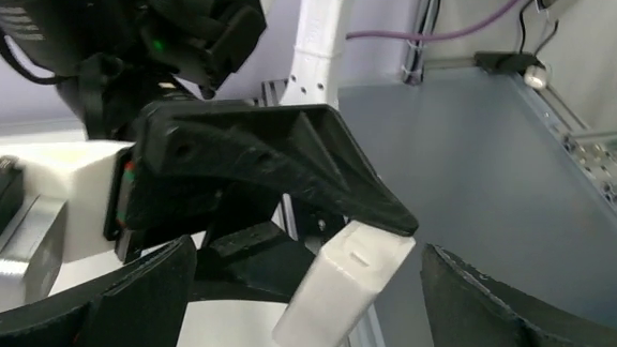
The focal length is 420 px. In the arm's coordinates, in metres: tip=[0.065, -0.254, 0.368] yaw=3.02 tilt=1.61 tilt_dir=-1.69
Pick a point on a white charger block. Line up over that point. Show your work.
White charger block: pixel (355, 265)
Where the gripper would land: (309, 286)
Error right in the picture ≈ 0.018 m
Error up in the picture ≈ 0.005 m
Picture right, in the arm's axes = (cos(yaw), sin(yaw)) = (cos(3.02), sin(3.02)) = (-0.993, 0.121)
Picture up, in the arm's axes = (-sin(yaw), cos(yaw)) = (-0.121, -0.993)
Move = error right · picture right + error up · picture up = 0.018 · (-0.993, 0.121) + 0.005 · (-0.121, -0.993) = (-0.018, -0.003) m
Target = tip + move = (0.065, -0.254) + (-0.018, -0.003) = (0.047, -0.257) m
Distance to move = √((-0.018)² + (-0.003)²) = 0.018 m
Lined up already (within 0.02 m)? 0.018 < 0.02, so yes
